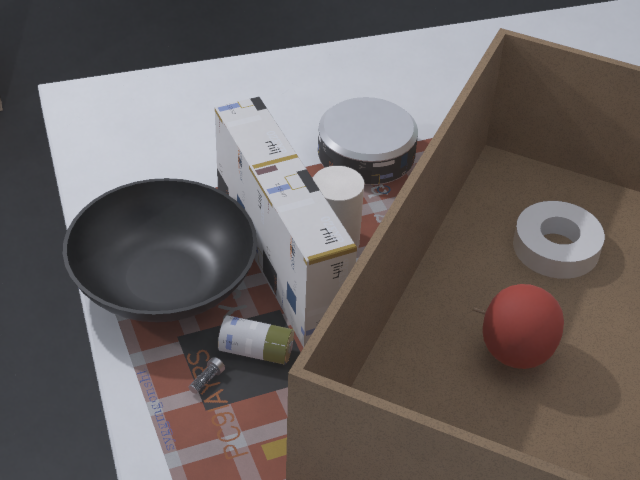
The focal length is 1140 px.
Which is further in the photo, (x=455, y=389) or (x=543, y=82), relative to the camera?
(x=543, y=82)

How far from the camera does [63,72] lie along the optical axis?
2.201 meters

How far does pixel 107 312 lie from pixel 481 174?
0.341 m

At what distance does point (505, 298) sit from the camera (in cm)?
80.1

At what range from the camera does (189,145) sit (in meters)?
0.999

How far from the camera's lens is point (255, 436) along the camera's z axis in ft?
2.562

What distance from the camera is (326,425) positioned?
2.253ft

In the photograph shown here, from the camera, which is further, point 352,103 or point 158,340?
point 352,103

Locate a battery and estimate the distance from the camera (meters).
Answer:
(256, 339), 0.812 meters

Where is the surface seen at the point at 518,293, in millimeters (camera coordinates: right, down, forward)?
(139, 38, 800)

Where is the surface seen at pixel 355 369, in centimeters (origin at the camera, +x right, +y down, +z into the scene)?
(2.5, 9.1, 80.6)

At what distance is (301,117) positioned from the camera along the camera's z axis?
1032 millimetres

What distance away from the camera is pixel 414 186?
2.603 feet

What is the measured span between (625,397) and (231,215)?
1.069 feet

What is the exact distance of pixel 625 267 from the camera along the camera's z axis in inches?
35.63

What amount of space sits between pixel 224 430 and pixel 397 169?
0.955ft

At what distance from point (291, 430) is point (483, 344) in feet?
0.652

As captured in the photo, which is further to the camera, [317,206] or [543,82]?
[543,82]
